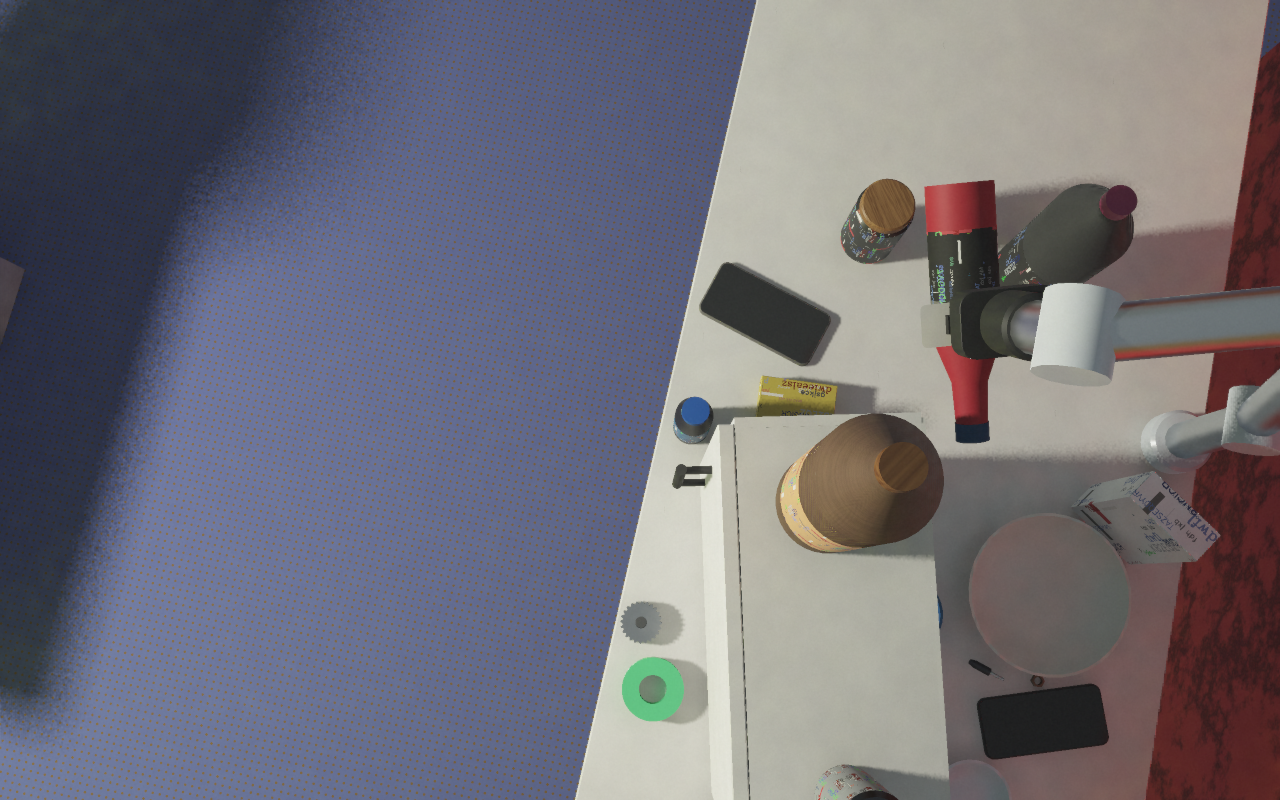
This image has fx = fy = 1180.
<question>Tell me if the bottle seen at (955, 270) is farther away than the jar seen at (878, 221).
1: Yes
2: No</question>
<answer>2</answer>
<question>Tell me by how much the spot at (1164, 712) is farther from the camera than the bowl seen at (1050, 595).
1: 0.45 meters
2: 0.13 meters
3: 0.24 meters
4: 0.07 meters</question>
<answer>3</answer>
<question>What's the camera depth reading for the spot at (473, 669)?
1: 8.71 meters
2: 4.40 meters
3: 2.23 meters</question>
<answer>3</answer>
<question>From where this photo was taken, how far away is the spot at (1212, 467)?
1: 0.89 meters
2: 1.62 meters</question>
<answer>2</answer>
<question>From this vantage point, how far off is the spot at (718, 1)?
1: 4.15 meters
2: 2.43 meters
3: 0.84 meters
4: 1.43 meters</question>
<answer>2</answer>
<question>Guess how far the spot at (1043, 708) is from the lens.
1: 2.37 meters
2: 1.33 meters
3: 4.20 meters</question>
<answer>2</answer>
<question>How far does the camera sit from the spot at (525, 64)?
1: 1.55 meters
2: 2.41 meters
3: 3.77 meters</question>
<answer>2</answer>
<question>camera to the spot at (45, 197) distance pls
1: 2.38 meters
2: 4.55 meters</question>
<answer>1</answer>
